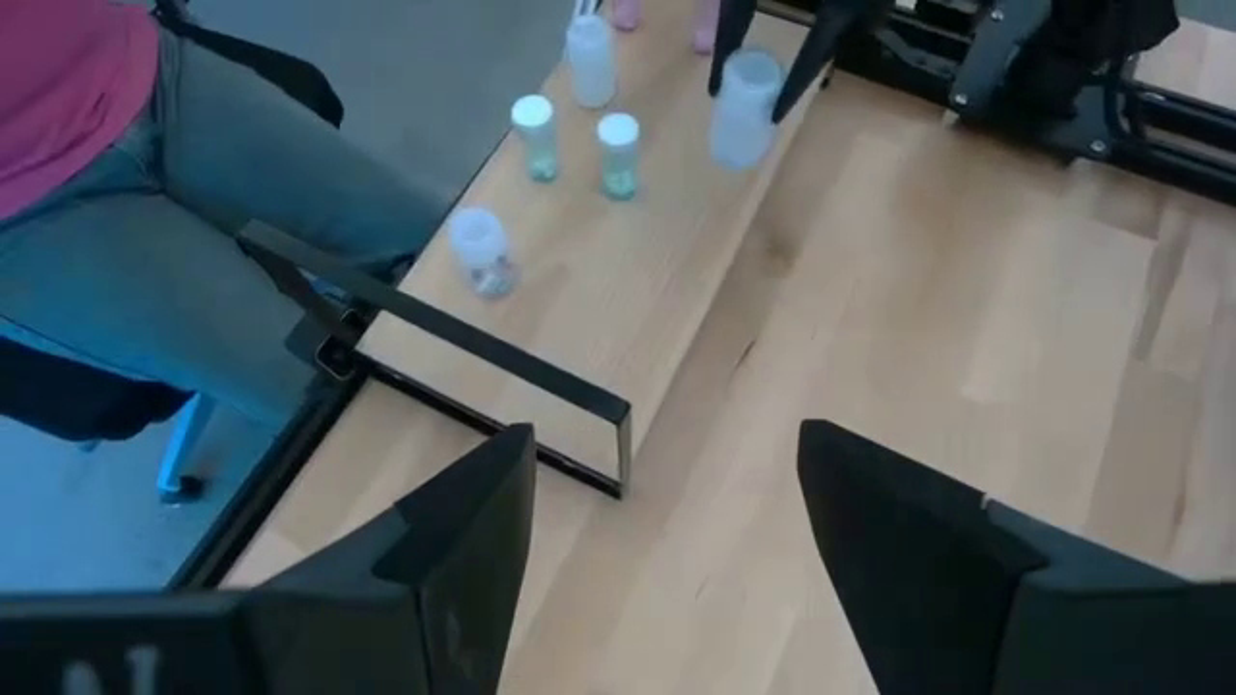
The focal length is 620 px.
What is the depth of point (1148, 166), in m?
0.491
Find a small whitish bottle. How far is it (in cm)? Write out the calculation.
Location: (474, 228)
Edges: (459, 261), (507, 242)
Span in the image = sqrt((507 - 459)^2 + (261 - 242)^2) = 52 px
Physical span ≈ 3.1 cm
Depth = focal length * physical span / span in the image = 620 * 3.1 / 52 = 37.0 cm
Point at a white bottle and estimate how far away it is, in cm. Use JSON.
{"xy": [589, 41], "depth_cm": 43.3}
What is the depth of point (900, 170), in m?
0.507
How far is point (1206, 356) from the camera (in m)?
0.436
